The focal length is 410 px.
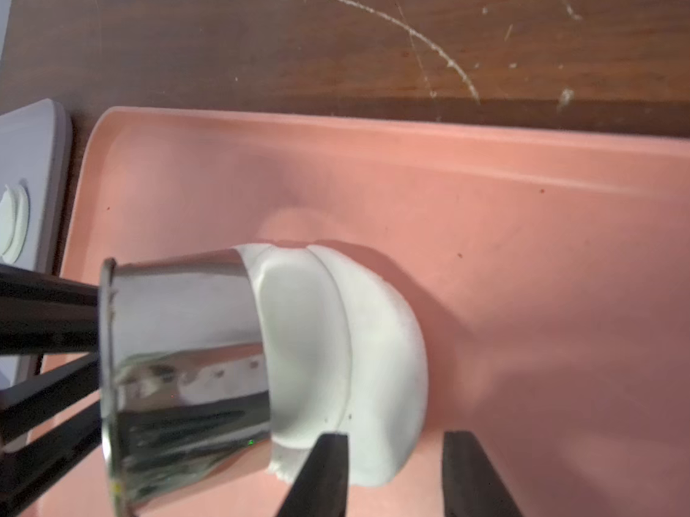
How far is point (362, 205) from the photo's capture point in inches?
5.44

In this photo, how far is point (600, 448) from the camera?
9.0 cm

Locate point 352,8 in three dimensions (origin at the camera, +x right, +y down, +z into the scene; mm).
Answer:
(3, -90, 152)

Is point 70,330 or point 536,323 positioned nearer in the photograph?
point 536,323

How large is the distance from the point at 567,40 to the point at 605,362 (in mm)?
77

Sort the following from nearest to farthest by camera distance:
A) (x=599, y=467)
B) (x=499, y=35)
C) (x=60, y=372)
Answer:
(x=599, y=467) → (x=499, y=35) → (x=60, y=372)

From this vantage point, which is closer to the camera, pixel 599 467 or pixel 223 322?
pixel 599 467

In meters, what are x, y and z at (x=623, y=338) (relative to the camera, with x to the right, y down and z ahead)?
(0.062, 0.016, 0.089)

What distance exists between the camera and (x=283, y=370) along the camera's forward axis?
11.5 cm

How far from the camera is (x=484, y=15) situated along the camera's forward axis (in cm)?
11.7

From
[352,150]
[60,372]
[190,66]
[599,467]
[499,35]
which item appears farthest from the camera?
[190,66]

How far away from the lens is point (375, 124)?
127 millimetres

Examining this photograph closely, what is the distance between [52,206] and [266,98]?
230 millimetres

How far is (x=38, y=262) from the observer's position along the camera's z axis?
317 millimetres

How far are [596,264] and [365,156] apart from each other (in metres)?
0.08

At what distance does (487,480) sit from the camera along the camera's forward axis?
0.07 metres

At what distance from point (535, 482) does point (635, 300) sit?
0.05 metres

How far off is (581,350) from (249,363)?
3.24 inches

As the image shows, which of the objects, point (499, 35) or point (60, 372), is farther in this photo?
point (60, 372)

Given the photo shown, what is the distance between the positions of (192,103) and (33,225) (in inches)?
8.77

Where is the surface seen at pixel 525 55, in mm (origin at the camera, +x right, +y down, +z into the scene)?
(51, -53, 108)

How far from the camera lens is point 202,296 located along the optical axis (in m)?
0.12

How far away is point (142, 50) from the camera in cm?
26.3
